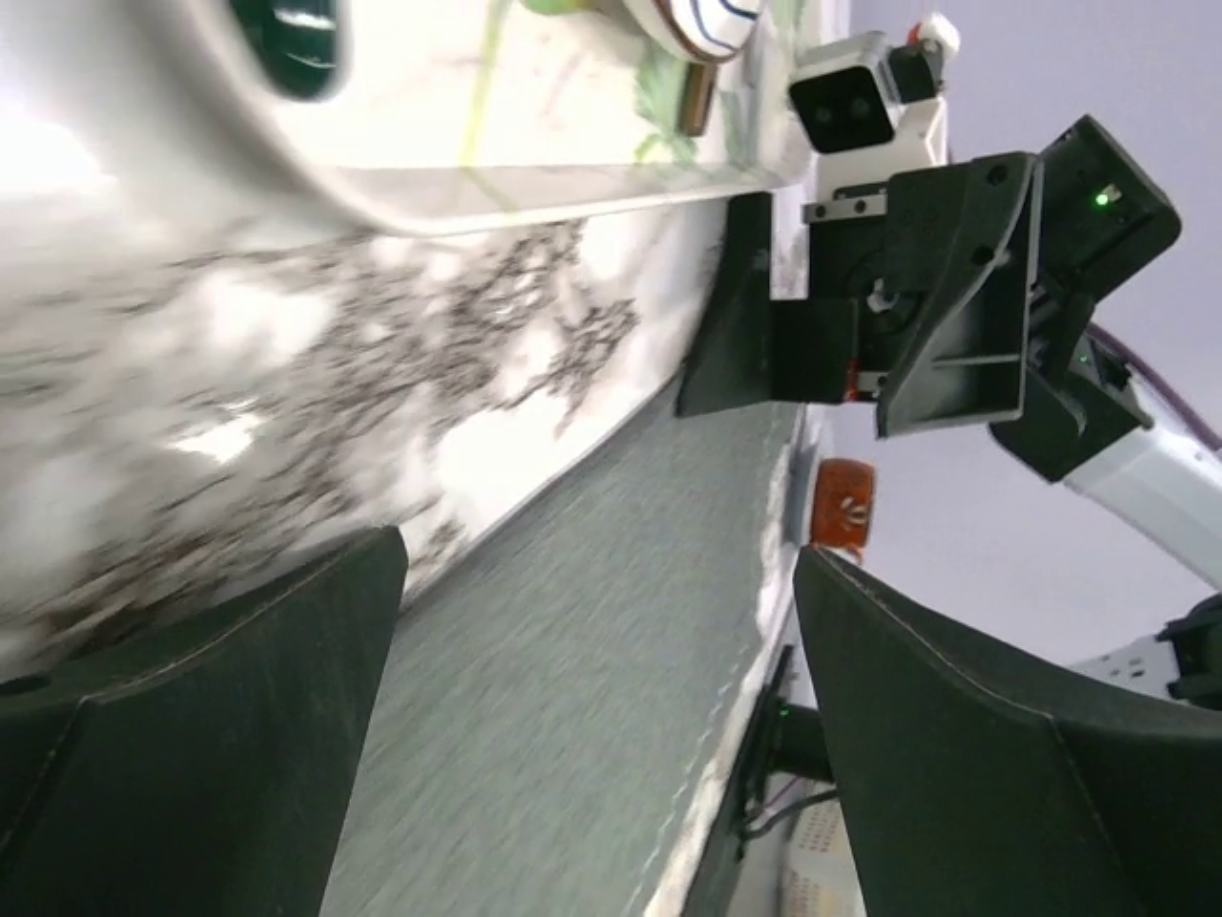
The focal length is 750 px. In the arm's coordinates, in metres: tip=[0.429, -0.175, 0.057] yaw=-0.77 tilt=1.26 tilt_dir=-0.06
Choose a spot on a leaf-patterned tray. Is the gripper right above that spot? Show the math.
Leaf-patterned tray: pixel (472, 115)
Where the gripper would land: (420, 539)
Gap right in the picture ≈ 0.013 m
Gap up in the picture ≈ 0.090 m
Picture right, in the arm's axes = (cos(yaw), sin(yaw)) = (cos(-0.77), sin(-0.77)) = (0.718, -0.696)
Picture up, in the arm's axes = (-sin(yaw), cos(yaw)) = (0.696, 0.718)
Move = gap right × picture right + gap up × picture up = 0.013 × (0.718, -0.696) + 0.090 × (0.696, 0.718) = (0.072, 0.056) m
Target = tip + move = (0.429, -0.175) + (0.072, 0.056) = (0.501, -0.119) m
Length of the move = √(0.072² + 0.056²) = 0.091 m
Lined up (within 0.02 m)? 0.091 ≥ 0.02, so no
